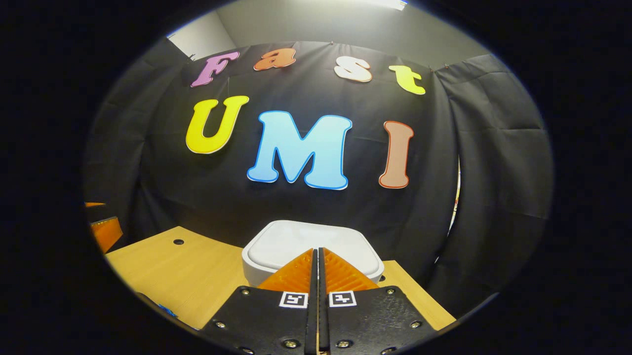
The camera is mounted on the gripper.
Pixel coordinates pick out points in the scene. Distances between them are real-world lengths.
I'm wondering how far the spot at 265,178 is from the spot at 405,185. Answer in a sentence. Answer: The vector from the spot at 405,185 to the spot at 265,178 has a length of 575 millimetres.
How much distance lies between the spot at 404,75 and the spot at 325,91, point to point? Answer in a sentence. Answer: The distance from the spot at 404,75 to the spot at 325,91 is 517 millimetres.
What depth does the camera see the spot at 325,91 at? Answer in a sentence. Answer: The depth of the spot at 325,91 is 562 millimetres.
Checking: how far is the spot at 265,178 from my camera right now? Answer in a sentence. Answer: The camera sees the spot at 265,178 at a depth of 549 millimetres.
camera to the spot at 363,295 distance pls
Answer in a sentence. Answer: The distance from the camera to the spot at 363,295 comes out to 63 millimetres.
